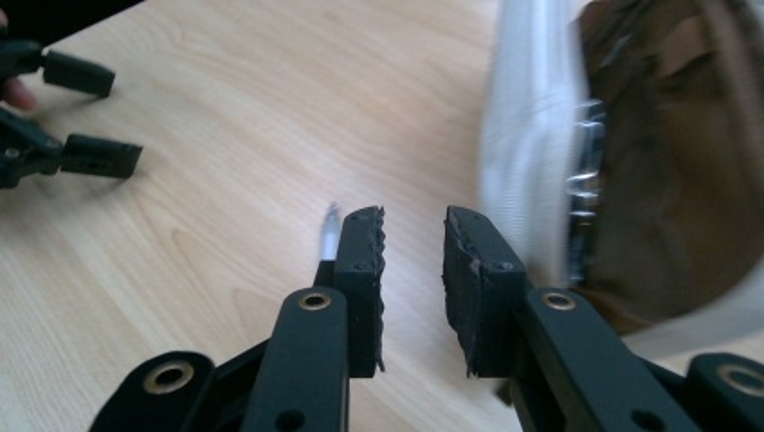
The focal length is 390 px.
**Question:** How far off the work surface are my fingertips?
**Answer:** Around 0.097 m.

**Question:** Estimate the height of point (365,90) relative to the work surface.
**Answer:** Around 0.000 m.

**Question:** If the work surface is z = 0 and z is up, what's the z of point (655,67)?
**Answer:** Around 0.070 m.

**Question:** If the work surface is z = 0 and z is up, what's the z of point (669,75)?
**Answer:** Around 0.075 m.

